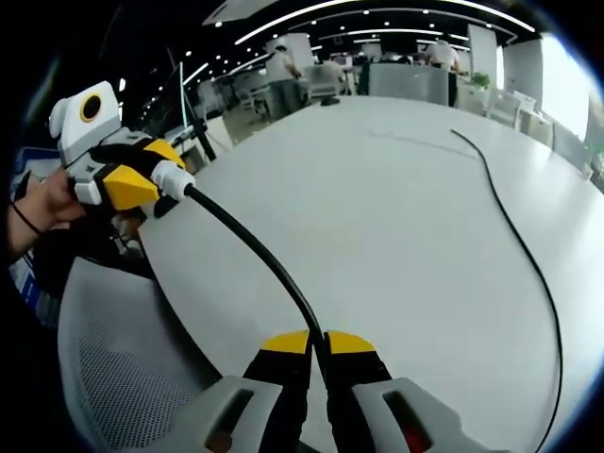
| lens-to-pixel (448, 209) distance (centimeters) | 24.3 |
| pixel (293, 176) observed depth (centimeters) | 38.1 |
| pixel (161, 146) depth from viewpoint (centimeters) | 11.2 |
| farther from camera (pixel (438, 207) vs pixel (219, 327)) | pixel (438, 207) |
| camera-to-pixel (170, 357) distance (centimeters) | 16.8 |
| camera-to-pixel (346, 258) distance (centimeters) | 23.0 |
| true distance pixel (448, 209) to pixel (438, 207) (centimeters) | 1.8 |
| d(pixel (346, 258), pixel (170, 357)) (centimeters) | 25.9 |
